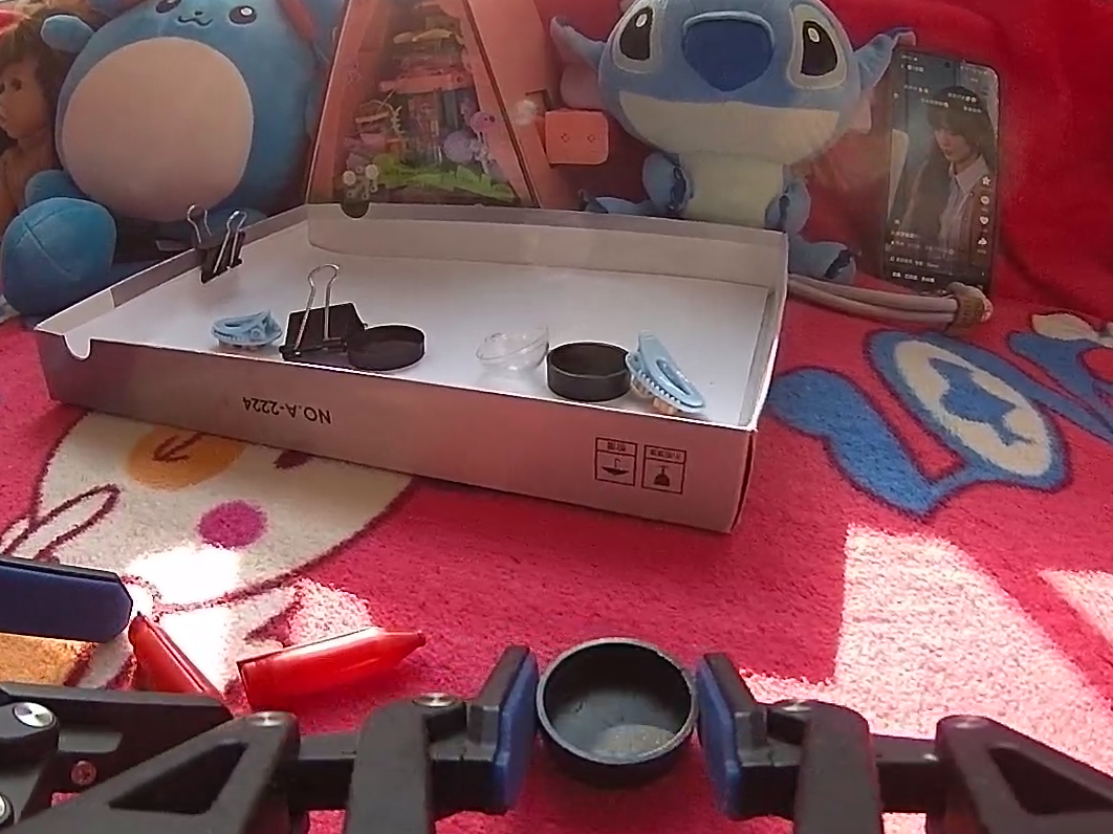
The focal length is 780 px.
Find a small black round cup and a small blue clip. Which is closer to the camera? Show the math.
Small black round cup: pixel (615, 707), depth ≈ 15.0 cm
Small blue clip: pixel (248, 333), depth ≈ 32.1 cm
Depths: 15.0 < 32.1
Answer: small black round cup
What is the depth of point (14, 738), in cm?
8.9
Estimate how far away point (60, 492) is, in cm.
23.1
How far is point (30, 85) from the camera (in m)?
0.416
